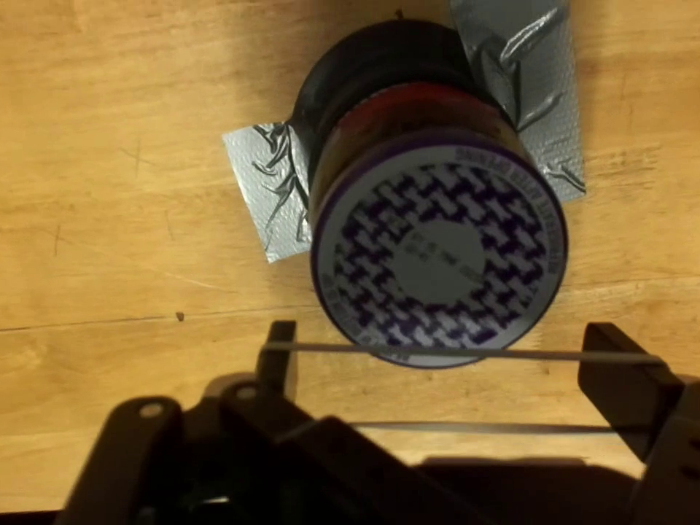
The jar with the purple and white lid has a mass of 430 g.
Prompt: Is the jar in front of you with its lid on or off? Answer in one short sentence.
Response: The jar has its lid on.

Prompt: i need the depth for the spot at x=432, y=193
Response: About 132 mm

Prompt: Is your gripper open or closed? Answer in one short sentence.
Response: Your gripper is open.

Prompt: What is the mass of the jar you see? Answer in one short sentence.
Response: The jar has a mass of 430 g.

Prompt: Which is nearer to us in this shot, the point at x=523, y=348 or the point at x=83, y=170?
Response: The point at x=83, y=170

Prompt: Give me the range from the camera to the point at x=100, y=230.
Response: About 286 mm

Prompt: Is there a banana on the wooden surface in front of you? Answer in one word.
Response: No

